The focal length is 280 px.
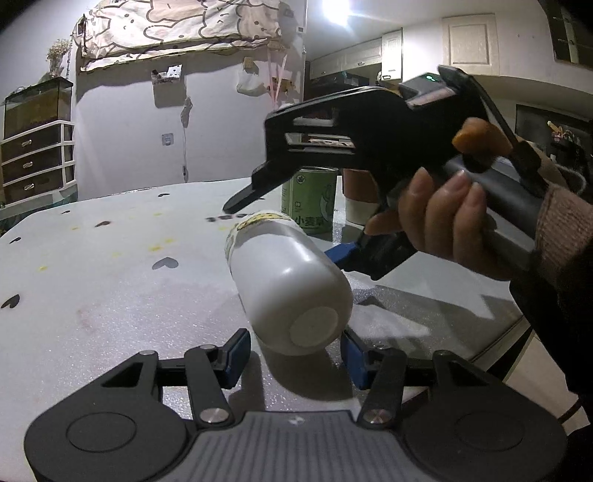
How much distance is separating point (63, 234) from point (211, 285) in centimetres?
33.9

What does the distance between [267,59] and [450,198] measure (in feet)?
4.379

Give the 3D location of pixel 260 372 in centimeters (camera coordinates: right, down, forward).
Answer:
(-2.0, 5.8, 14.9)

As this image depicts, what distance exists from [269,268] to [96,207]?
55.7 centimetres

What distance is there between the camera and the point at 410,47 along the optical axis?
148.1cm

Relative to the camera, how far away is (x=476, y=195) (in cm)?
11.2

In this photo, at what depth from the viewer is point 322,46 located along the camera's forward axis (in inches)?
86.80

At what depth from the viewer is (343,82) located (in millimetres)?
2472

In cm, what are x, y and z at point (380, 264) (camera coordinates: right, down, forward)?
(6.2, -0.4, 19.7)

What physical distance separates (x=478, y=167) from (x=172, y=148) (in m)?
1.258

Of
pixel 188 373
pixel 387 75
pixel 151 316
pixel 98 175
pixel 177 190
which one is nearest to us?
pixel 188 373

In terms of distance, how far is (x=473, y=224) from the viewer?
11.3 cm

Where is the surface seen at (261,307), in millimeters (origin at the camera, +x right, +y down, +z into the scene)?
(-15, 16, 119)

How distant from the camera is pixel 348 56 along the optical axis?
7.237 feet

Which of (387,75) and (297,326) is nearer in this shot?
(297,326)

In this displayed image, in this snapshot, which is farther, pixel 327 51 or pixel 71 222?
pixel 327 51

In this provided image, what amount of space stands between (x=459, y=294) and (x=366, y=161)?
0.166 metres

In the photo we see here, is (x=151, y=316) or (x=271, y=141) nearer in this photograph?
(x=271, y=141)

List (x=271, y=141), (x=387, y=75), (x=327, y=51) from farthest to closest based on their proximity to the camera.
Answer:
(x=327, y=51), (x=387, y=75), (x=271, y=141)

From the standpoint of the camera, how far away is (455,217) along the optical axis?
121 mm

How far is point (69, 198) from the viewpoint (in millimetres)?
837

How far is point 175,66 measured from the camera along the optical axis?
2.864 feet

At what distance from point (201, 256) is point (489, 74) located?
189.6 cm
